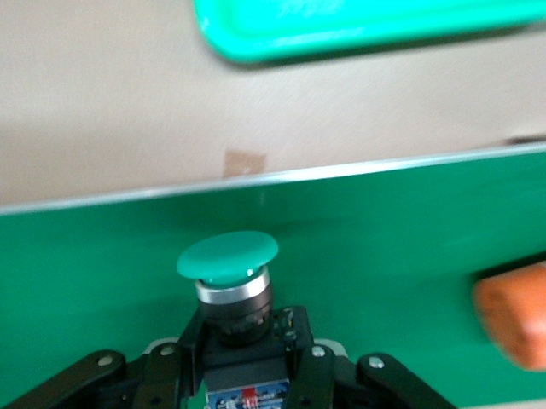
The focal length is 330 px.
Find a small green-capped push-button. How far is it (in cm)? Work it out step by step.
Pixel: (224, 260)
Endpoints: (177, 270), (277, 250)
Span in the image = sqrt((277 - 177)^2 + (270 - 250)^2) = 102 px
Actual span: about 3.9 cm
Distance = focal length * actual span / span in the image = 330 * 3.9 / 102 = 12.6 cm
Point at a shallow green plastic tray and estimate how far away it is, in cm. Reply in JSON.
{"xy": [247, 30], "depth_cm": 21.3}
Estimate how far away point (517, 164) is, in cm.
16.7
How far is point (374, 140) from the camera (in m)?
0.23
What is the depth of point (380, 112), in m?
0.23
